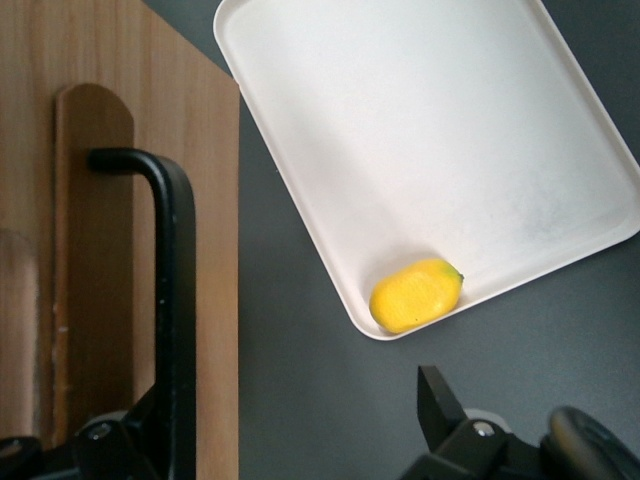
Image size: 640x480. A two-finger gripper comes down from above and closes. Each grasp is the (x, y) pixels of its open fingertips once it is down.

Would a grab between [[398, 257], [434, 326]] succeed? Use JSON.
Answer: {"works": true}

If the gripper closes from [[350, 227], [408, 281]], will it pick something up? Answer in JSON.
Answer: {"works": false, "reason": "finger_hits_object"}

